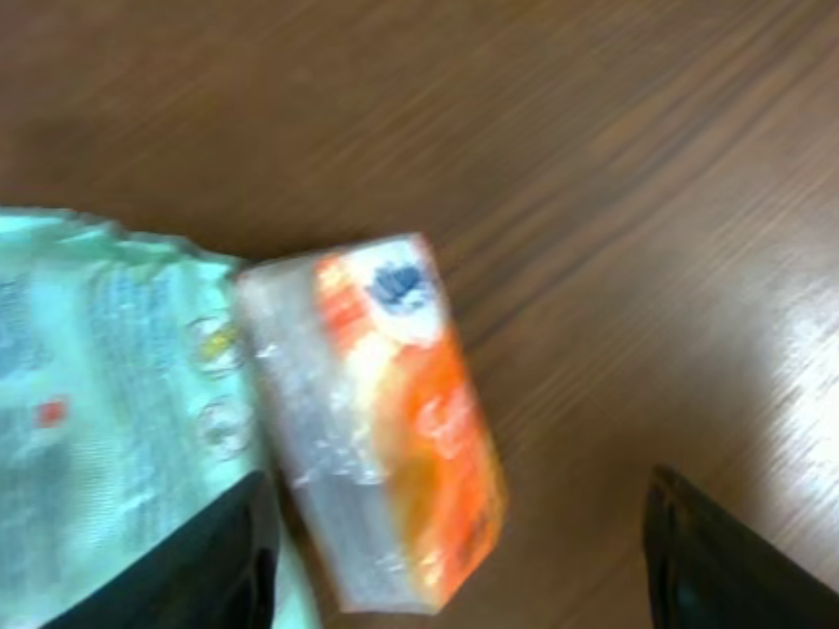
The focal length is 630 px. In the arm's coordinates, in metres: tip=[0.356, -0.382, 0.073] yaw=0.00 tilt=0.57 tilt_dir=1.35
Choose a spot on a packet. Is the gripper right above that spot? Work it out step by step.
Packet: pixel (388, 458)
Going straight down, the gripper lands at: (437, 463)
Offset right in the picture ~ -0.010 m
Offset up in the picture ~ 0.002 m
Picture right, in the arm's axes = (cos(yaw), sin(yaw)) = (cos(0.00), sin(0.00)) = (1.000, 0.000)
Picture up, in the arm's axes = (-sin(yaw), cos(yaw)) = (0.000, 1.000)
Move = offset right * picture right + offset up * picture up = -0.010 * (1.000, 0.000) + 0.002 * (0.000, 1.000) = (-0.010, 0.002) m
Goal = tip + move = (0.356, -0.382) + (-0.010, 0.002) = (0.346, -0.380) m
Distance to move = sqrt((-0.010)**2 + 0.002**2) = 0.010 m
Lined up (within 0.02 m)? 0.010 < 0.02, so yes
